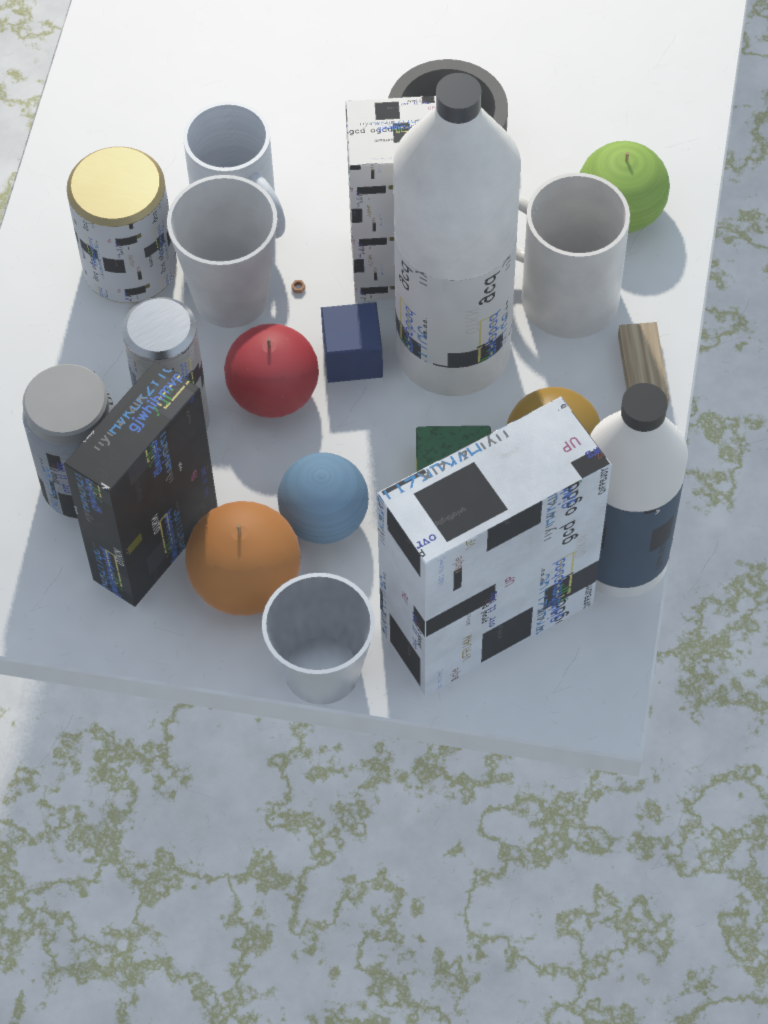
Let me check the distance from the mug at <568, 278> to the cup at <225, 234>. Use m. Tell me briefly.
Roughly 0.27 metres.
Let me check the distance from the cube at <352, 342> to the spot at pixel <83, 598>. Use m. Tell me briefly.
Roughly 0.28 metres.
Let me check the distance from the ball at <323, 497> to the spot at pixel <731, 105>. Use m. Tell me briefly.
Roughly 0.52 metres.
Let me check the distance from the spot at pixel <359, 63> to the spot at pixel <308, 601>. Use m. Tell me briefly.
Roughly 0.53 metres.
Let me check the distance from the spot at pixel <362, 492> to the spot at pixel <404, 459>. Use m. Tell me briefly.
Roughly 0.08 metres.
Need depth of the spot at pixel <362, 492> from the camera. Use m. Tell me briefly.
That's 1.77 metres.
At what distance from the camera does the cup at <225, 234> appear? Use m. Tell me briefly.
Roughly 1.89 metres.
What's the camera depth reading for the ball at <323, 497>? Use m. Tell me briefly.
That's 1.75 metres.
